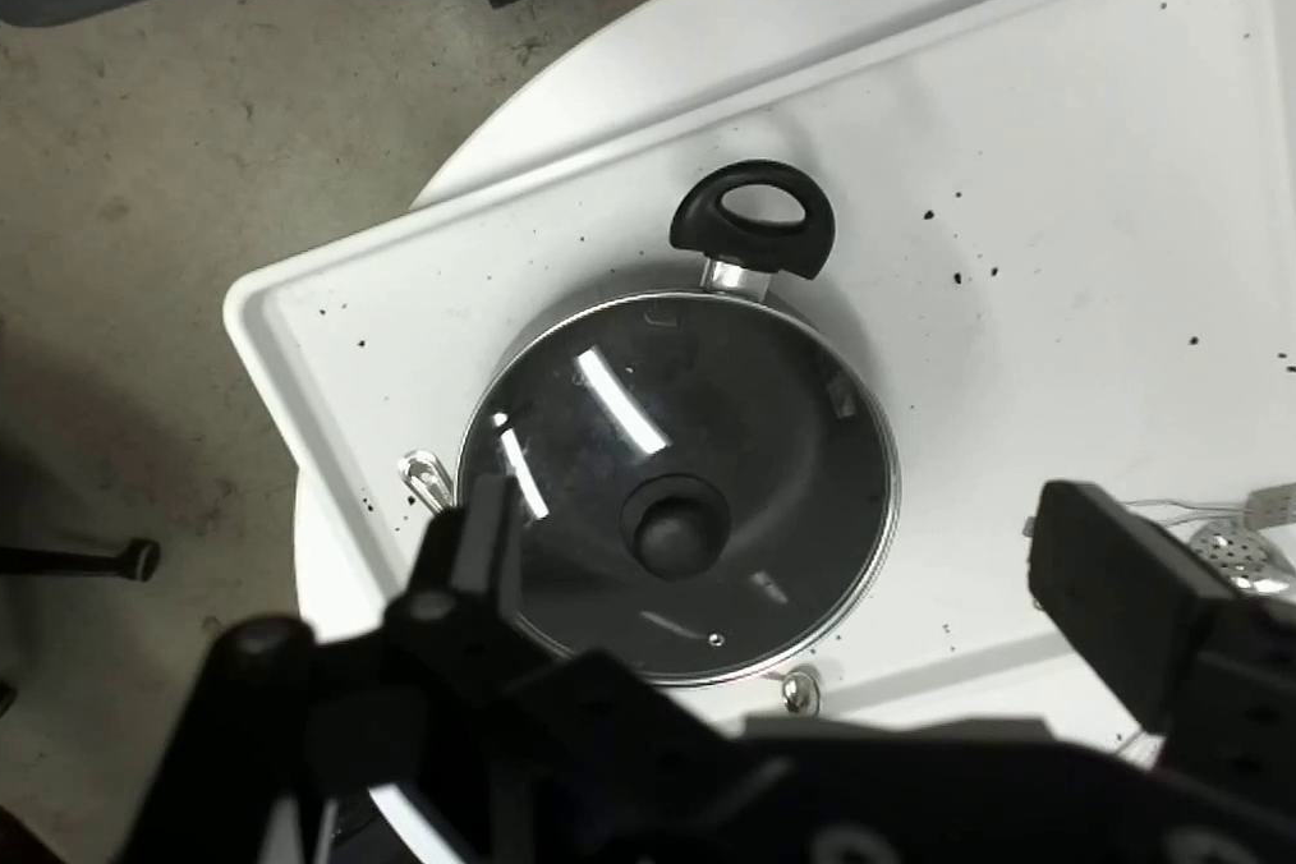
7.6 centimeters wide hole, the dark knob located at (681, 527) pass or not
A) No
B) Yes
B) Yes
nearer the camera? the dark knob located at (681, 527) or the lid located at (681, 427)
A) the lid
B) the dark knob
B) the dark knob
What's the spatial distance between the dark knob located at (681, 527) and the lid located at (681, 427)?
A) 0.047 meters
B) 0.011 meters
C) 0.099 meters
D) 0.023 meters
C) 0.099 meters
